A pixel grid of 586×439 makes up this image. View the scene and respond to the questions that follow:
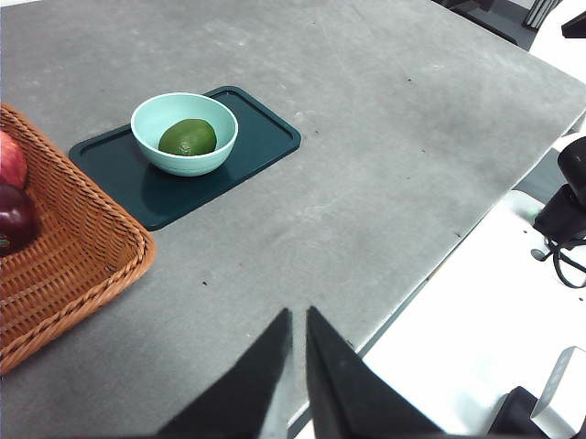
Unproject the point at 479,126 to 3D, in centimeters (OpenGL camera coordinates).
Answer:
(30.0, 15.7, -69.9)

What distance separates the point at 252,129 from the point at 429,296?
326 mm

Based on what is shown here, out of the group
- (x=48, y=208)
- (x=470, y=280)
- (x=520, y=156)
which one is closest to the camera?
(x=48, y=208)

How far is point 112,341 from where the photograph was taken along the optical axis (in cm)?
37.1

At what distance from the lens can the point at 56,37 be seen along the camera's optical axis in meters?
0.65

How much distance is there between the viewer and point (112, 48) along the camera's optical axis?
66.0 cm

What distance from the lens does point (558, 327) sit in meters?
0.46

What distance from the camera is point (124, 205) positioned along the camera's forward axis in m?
0.47

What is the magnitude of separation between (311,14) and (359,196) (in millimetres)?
504

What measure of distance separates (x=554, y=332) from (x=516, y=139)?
359mm

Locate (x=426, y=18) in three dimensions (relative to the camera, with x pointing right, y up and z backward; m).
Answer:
(0.284, 0.454, -0.941)

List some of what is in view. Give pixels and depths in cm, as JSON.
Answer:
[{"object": "teal bowl", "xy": [185, 165], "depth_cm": 47.0}, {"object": "dark tray", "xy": [266, 137], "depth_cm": 58.1}, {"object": "wicker basket", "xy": [64, 265], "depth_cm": 40.1}]

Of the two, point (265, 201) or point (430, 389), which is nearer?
point (430, 389)

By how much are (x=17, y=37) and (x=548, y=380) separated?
0.84 metres

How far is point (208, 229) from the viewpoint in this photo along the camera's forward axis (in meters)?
0.47

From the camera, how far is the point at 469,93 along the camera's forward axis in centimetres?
76.3

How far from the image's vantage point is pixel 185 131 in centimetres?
49.5

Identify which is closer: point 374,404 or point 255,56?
point 374,404
